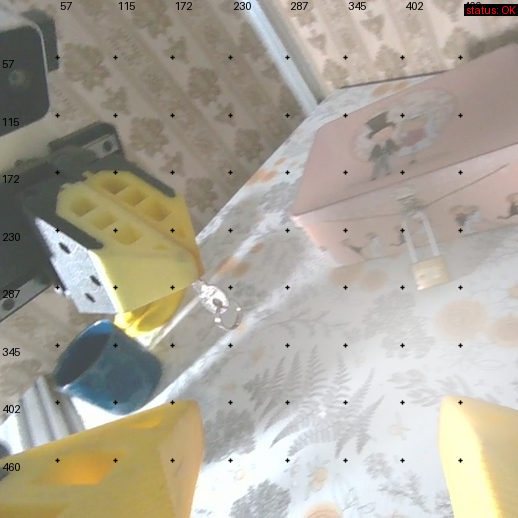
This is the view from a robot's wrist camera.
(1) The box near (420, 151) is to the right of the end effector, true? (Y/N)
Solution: Y
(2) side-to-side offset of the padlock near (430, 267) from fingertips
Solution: 10.4 cm right, approximately.
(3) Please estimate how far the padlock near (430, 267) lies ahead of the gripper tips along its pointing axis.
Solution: The padlock near (430, 267) is 26.8 cm ahead.
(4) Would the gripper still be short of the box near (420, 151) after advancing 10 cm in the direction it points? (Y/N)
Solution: Y
